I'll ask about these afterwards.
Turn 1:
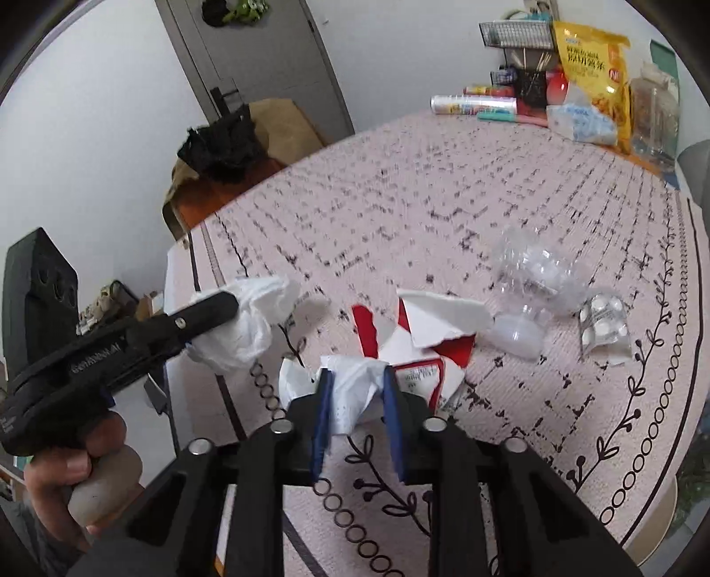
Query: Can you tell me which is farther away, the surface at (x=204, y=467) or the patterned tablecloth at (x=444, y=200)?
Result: the patterned tablecloth at (x=444, y=200)
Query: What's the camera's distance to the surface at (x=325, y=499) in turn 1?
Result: roughly 119 mm
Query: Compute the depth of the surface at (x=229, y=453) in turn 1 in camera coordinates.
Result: roughly 66 mm
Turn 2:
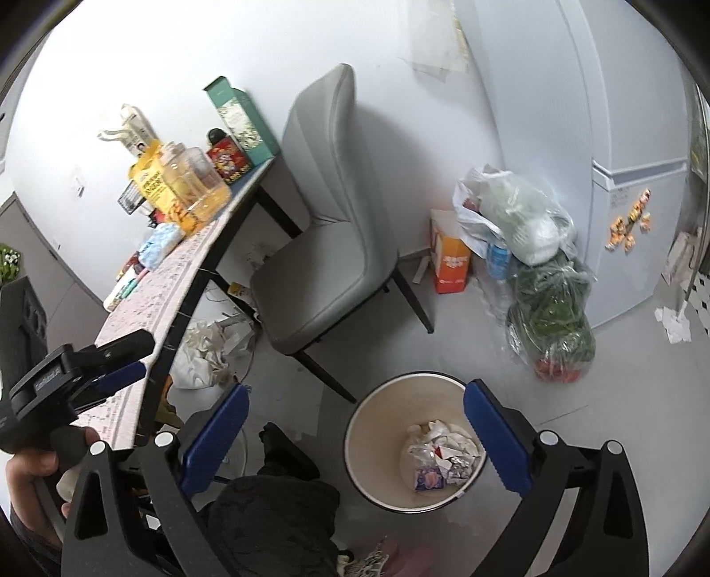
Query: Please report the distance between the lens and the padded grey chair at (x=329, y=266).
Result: roughly 748 mm
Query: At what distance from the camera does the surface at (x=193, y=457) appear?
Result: roughly 61 mm
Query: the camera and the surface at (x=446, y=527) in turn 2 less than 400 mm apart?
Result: no
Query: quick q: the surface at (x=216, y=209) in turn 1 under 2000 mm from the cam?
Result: yes
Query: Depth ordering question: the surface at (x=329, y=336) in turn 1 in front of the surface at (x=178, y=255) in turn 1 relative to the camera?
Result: yes
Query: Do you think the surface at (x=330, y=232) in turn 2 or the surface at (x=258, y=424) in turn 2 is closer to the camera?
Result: the surface at (x=330, y=232) in turn 2
